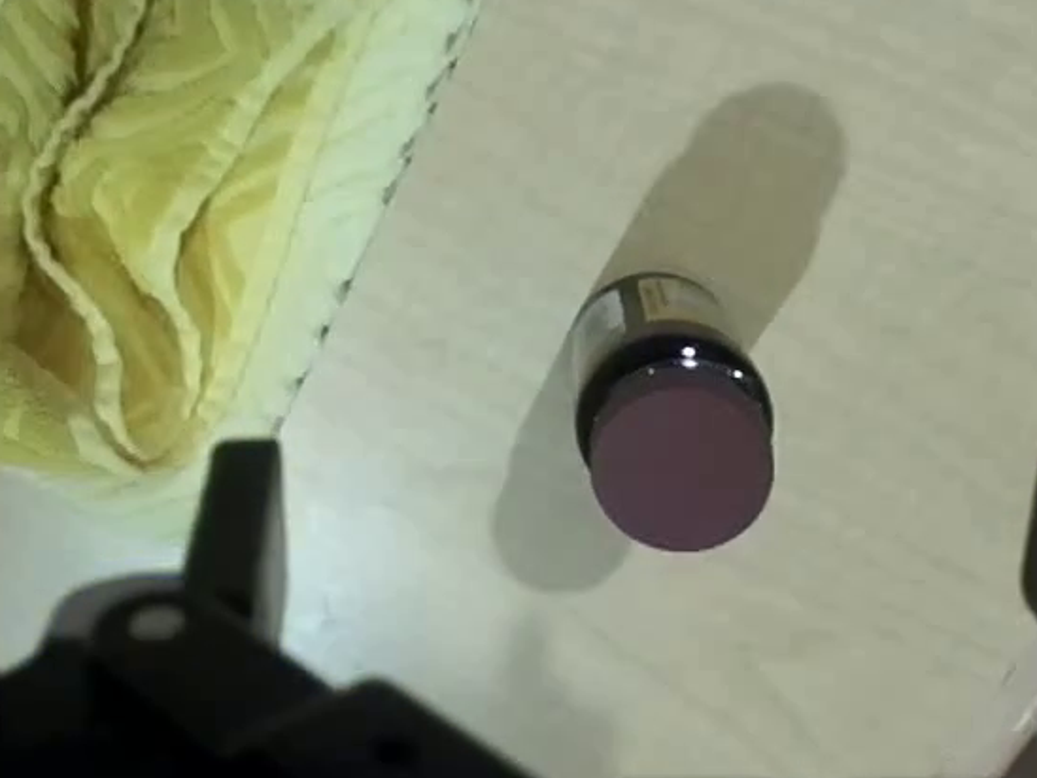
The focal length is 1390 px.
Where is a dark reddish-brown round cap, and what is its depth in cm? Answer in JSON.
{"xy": [677, 431], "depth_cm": 29.9}
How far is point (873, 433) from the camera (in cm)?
39.3
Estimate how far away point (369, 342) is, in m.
0.40
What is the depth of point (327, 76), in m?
0.36
